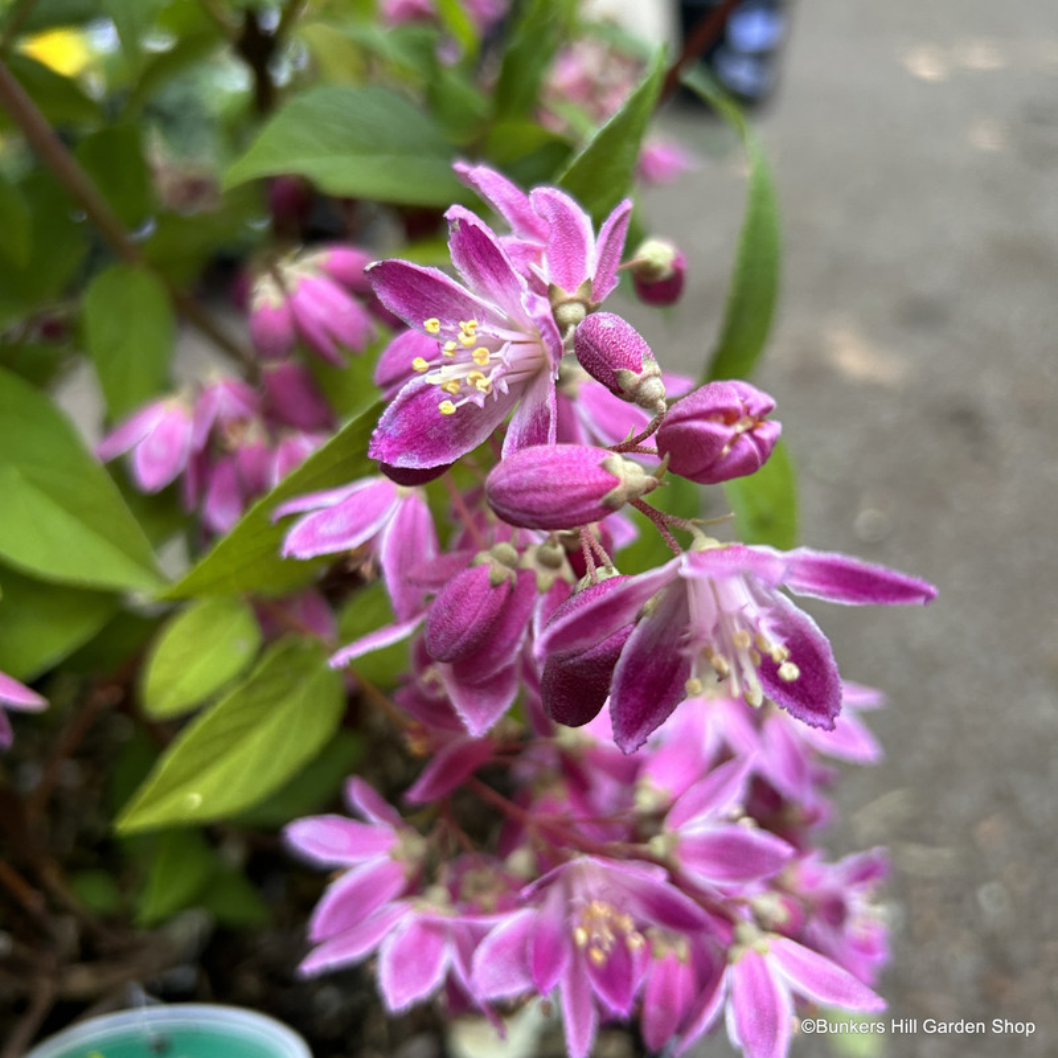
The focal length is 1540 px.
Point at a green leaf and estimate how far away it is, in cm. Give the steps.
Location: (747, 254)
Edges: (734, 103), (747, 376)
Apparent size = √((747 − 734)² + (376 − 103)²) = 273 px
Real size ≈ 2.4 cm
Distance = focal length × real size ÷ apparent size = 1540 × 2.4 ÷ 273 = 13.5 cm
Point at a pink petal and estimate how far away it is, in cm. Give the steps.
Location: (651, 672)
Edges: (624, 751), (679, 585)
Apparent size = √((679 − 624)² + (751 − 585)²) = 175 px
Real size ≈ 1.1 cm
Distance = focal length × real size ÷ apparent size = 1540 × 1.1 ÷ 175 = 9.7 cm
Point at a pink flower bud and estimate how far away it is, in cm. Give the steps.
Location: (564, 486)
Edges: (486, 492), (656, 479)
Apparent size = √((656 − 486)² + (492 − 479)²) = 170 px
Real size ≈ 1.0 cm
Distance = focal length × real size ÷ apparent size = 1540 × 1.0 ÷ 170 = 9.1 cm
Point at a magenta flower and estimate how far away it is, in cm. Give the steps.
Location: (724, 632)
Edges: (541, 656), (934, 593)
Apparent size = √((934 − 541)² + (656 − 593)²) = 398 px
Real size ≈ 2.5 cm
Distance = focal length × real size ÷ apparent size = 1540 × 2.5 ÷ 398 = 9.7 cm
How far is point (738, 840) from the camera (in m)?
0.12
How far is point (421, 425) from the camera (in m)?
0.10
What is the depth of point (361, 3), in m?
0.20
